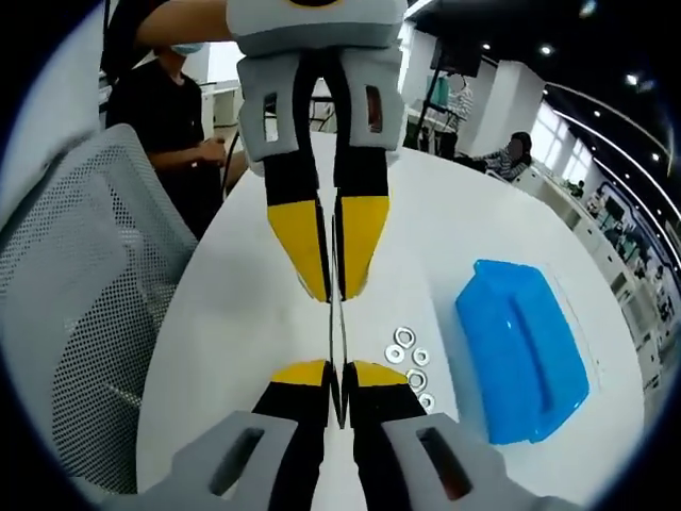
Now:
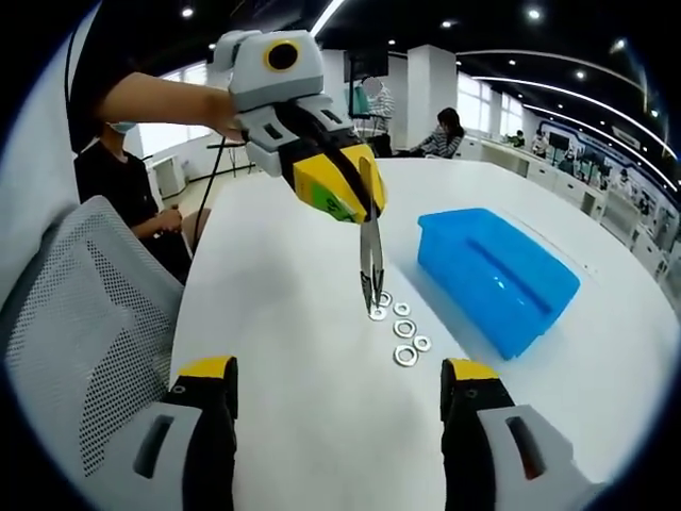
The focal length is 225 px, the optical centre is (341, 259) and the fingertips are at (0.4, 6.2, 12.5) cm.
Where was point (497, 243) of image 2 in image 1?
[535, 313]
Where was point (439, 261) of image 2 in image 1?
[476, 314]
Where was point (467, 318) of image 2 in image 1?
[477, 388]
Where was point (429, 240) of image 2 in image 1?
[476, 287]
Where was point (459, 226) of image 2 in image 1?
[509, 281]
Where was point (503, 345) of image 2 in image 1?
[496, 430]
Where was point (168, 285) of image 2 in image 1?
[180, 237]
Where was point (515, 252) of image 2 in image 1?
[547, 331]
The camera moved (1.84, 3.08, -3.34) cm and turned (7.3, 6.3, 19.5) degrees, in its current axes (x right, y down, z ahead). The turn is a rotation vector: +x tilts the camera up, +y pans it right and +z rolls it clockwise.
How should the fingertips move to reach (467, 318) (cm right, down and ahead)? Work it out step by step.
Match in image 1: (477, 388)
Lens distortion: too large to triangulate
Depth ≈ 17.6 cm
Right of the camera ≈ 11.4 cm
Down from the camera ≈ 5.4 cm
From the fingertips = (right, down, depth) − fingertips = (11.4, 5.4, 17.6) − (0.4, 6.2, 12.5) = (11.0, -0.8, 5.1) cm
Between the fingers? no
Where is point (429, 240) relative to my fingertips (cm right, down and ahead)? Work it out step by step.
Match in image 1: (476, 287)
Lens distortion: significant, but it mostly cancels in the depth
With the camera's turn undone = (476, 287) rotated by (-7.3, -6.3, -19.5) degrees = (452, 273)
Parallax in y = 273 − 240 = 33 px
Pixels from centre = 273 − 259 = 14 px
Depth = (focal length × move down − pixels from centre × move ahead) ÷ parallax = (225 × 3.08 − 14 × (-3.34)) ÷ 33 = (693 − (-46.76)) ÷ 33 = 739.76 ÷ 33 = 22.4 cm
Right of the camera ≈ 9.2 cm
Down from the camera ≈ -2.1 cm
From the fingertips = (right, down, depth) − fingertips = (9.2, -2.1, 22.4) − (0.4, 6.2, 12.5) = (8.8, -8.3, 9.9) cm
Between the fingers? no
